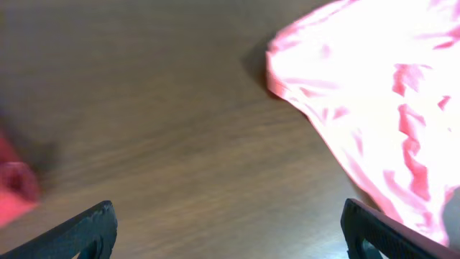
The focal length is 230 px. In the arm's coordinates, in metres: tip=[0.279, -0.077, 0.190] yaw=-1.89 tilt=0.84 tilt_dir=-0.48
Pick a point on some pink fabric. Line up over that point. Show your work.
Pink fabric: pixel (363, 60)
Where the gripper would land: (200, 217)
Gap right in the picture ≈ 0.275 m
Gap up in the picture ≈ 0.266 m
Picture right, in the arm's axes = (cos(yaw), sin(yaw)) = (cos(-1.89), sin(-1.89)) = (-0.314, -0.949)
Picture up, in the arm's axes = (-sin(yaw), cos(yaw)) = (0.949, -0.314)
Move = gap right · picture right + gap up · picture up = 0.275 · (-0.314, -0.949) + 0.266 · (0.949, -0.314) = (0.166, -0.344) m
New position = tip + move = (0.279, -0.077) + (0.166, -0.344) = (0.445, -0.421) m
Length of the move = √(0.166² + (-0.344)²) = 0.382 m
Lined up before the move (within 0.02 m)? 0.382 ≥ 0.02, so no
